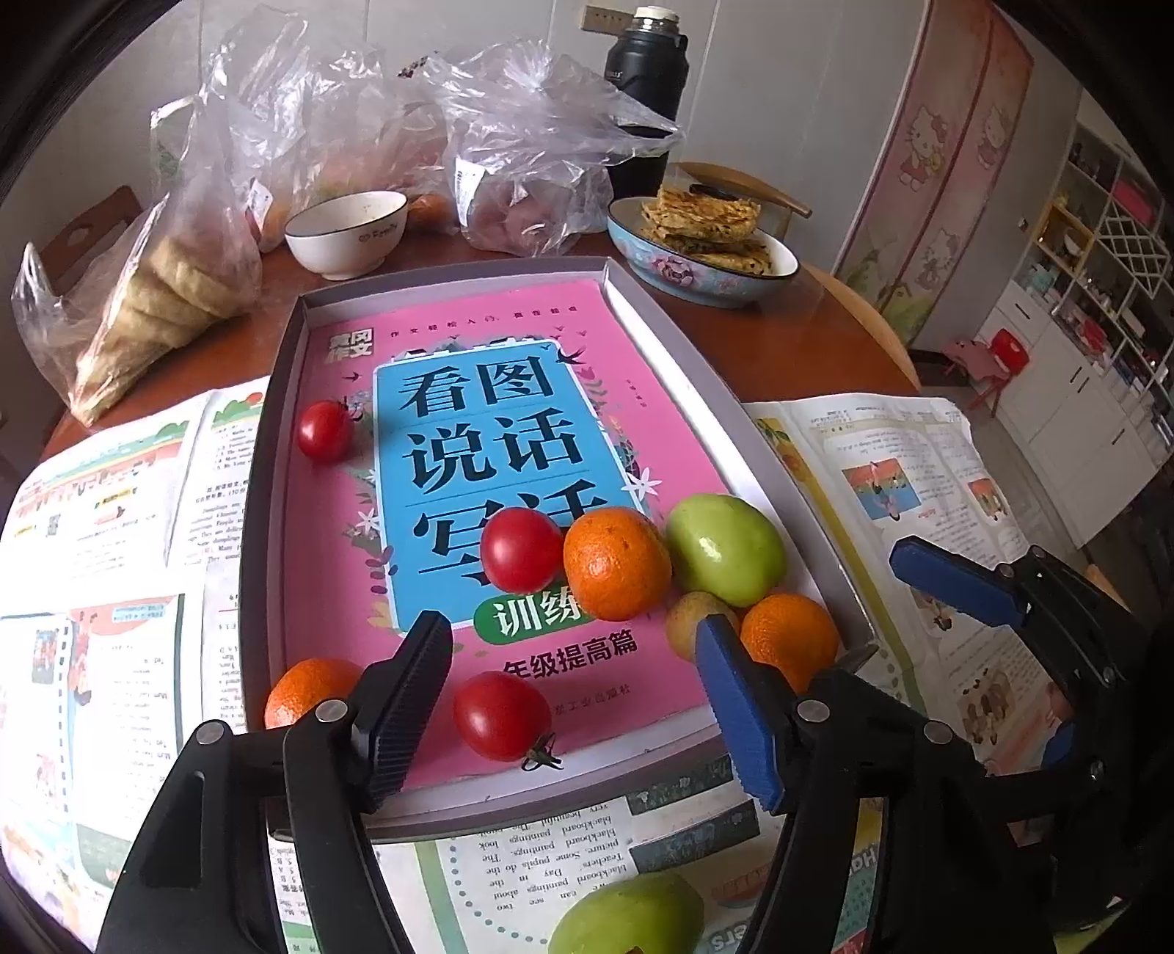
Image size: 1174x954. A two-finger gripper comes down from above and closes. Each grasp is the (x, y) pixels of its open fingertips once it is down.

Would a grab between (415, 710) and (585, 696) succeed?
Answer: Yes

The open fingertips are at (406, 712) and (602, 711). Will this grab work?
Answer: Yes

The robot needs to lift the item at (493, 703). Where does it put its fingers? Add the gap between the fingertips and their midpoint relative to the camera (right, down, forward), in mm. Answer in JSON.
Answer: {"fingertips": [[430, 739], [577, 706]], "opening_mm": 52, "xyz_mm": [-25, 74, 137]}

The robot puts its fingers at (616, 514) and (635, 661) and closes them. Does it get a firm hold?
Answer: Yes

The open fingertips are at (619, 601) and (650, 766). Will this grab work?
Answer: No

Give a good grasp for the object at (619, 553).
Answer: [[589, 498], [606, 685]]

